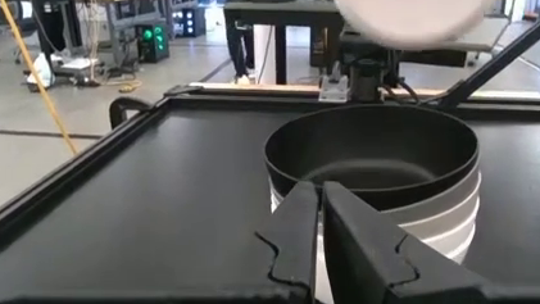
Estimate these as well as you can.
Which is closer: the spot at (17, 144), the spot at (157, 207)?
The spot at (157, 207)
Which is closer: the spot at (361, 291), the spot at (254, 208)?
The spot at (361, 291)
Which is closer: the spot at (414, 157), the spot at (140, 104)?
The spot at (414, 157)
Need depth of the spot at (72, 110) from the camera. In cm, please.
~356.5 cm
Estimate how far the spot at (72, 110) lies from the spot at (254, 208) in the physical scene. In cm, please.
~355.9 cm
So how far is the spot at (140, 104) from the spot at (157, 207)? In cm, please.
~30.9 cm
